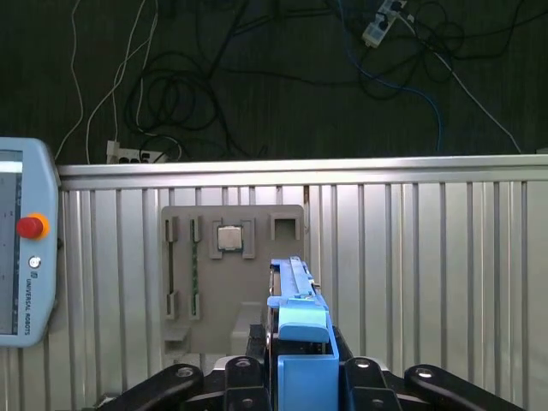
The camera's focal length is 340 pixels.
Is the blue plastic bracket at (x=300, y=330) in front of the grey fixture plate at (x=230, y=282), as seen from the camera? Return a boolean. true
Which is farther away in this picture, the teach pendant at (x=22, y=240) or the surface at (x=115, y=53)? My answer is the surface at (x=115, y=53).
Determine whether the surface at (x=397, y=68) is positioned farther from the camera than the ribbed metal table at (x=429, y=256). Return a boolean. true
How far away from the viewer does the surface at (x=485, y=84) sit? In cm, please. Maybe 131.5 centimetres.
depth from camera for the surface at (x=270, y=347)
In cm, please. Approximately 12.5 centimetres.
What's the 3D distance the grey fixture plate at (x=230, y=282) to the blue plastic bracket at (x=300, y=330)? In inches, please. Estimated: 15.2 inches.
